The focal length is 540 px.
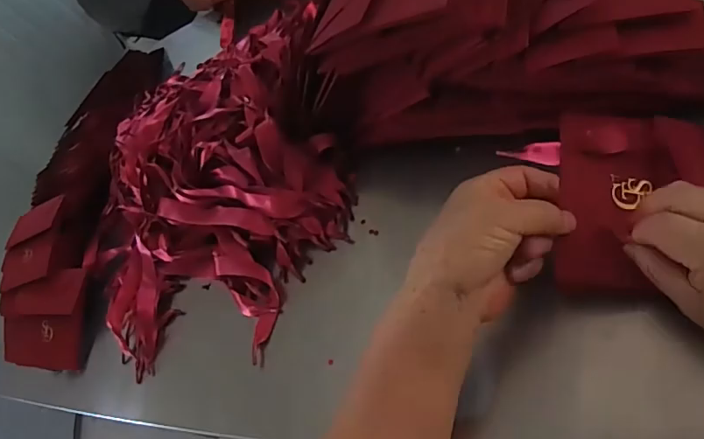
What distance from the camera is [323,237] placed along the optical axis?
19.83 inches

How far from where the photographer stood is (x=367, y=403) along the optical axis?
1.037ft

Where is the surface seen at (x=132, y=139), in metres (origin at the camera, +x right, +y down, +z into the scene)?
(-0.293, -0.116, 0.671)

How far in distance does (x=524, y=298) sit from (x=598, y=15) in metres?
0.227

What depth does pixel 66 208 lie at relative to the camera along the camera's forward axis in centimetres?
75.5

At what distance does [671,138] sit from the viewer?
13.52 inches

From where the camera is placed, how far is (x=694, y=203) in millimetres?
257

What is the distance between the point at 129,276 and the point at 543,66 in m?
0.511

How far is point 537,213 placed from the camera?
322mm

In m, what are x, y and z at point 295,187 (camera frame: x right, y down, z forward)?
(-0.054, -0.031, 0.512)

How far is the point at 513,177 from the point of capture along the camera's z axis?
1.191 ft

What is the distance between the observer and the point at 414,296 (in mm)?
318

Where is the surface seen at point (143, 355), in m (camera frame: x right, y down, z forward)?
(-0.245, 0.140, 0.575)

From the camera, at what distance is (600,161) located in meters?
0.349
